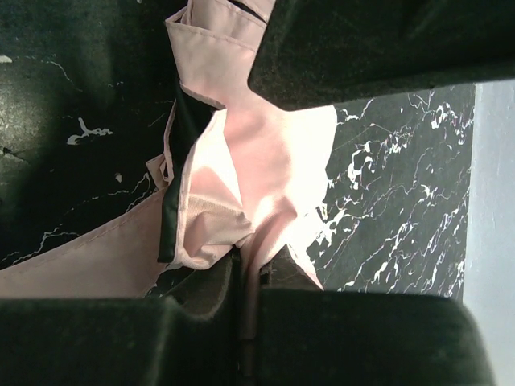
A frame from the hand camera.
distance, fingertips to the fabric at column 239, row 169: 0.047 metres
